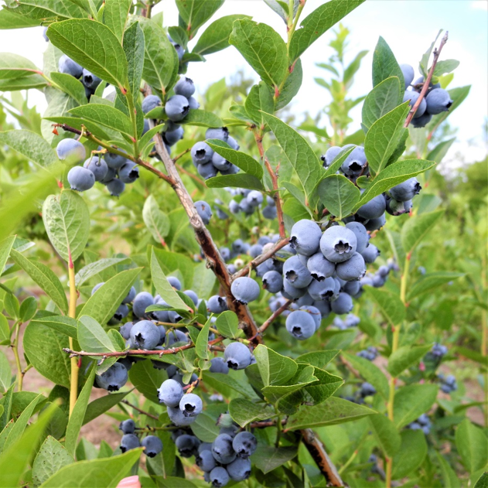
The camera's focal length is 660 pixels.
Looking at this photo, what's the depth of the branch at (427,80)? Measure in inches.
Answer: About 13.4 in
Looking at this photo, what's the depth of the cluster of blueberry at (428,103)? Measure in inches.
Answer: About 13.7 in
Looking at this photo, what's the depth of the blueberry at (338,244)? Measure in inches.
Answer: About 11.4 in
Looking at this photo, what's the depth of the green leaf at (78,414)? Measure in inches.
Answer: About 11.5 in
